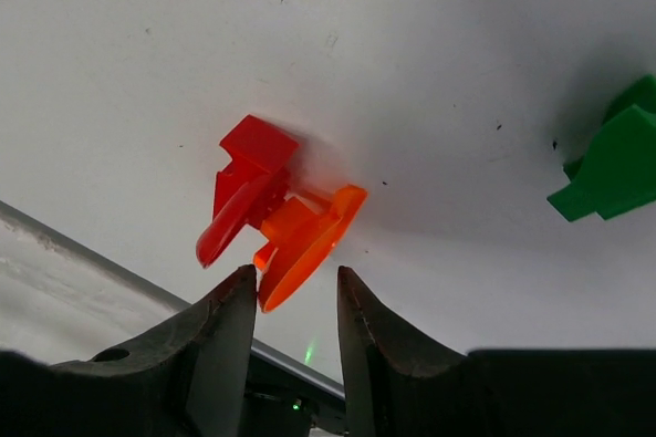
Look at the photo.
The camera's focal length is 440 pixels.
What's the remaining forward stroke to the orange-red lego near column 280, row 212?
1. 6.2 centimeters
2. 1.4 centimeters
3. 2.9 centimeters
2
